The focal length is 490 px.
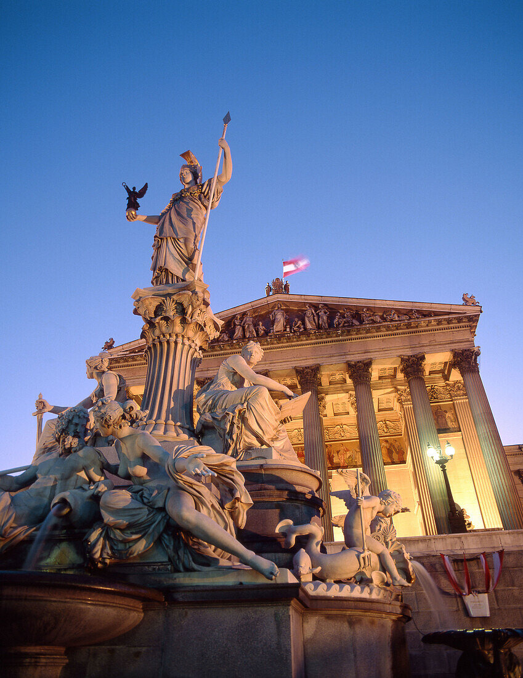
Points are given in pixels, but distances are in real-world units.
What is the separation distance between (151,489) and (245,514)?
3.13ft

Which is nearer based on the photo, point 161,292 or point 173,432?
point 173,432

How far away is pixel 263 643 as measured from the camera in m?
3.09

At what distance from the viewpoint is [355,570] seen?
4684 millimetres

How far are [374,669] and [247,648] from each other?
4.74 ft

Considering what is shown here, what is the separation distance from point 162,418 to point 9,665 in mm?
3697

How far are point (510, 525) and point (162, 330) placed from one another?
18943mm

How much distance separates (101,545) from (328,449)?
30180 millimetres

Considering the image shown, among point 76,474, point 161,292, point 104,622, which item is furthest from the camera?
point 161,292

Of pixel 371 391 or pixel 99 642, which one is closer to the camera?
pixel 99 642

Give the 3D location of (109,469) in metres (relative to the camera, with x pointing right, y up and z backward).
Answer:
(-1.41, -1.21, -4.54)

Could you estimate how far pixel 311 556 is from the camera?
462 cm

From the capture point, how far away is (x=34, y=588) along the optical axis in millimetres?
2604

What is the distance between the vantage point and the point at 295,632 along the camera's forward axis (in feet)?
10.9

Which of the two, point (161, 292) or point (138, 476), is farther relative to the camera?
point (161, 292)

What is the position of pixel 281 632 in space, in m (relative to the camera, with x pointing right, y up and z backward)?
(0.13, -1.86, -3.12)

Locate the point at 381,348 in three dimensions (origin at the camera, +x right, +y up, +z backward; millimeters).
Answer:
(6670, -530, -27172)

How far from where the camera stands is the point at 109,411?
4148 mm

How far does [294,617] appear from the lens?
3.30m

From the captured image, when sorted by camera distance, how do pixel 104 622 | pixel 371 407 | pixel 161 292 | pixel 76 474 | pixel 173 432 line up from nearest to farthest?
pixel 104 622, pixel 76 474, pixel 173 432, pixel 161 292, pixel 371 407

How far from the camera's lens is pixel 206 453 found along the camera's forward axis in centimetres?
401

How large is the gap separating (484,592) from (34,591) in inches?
484

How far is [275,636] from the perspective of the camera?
3107 mm
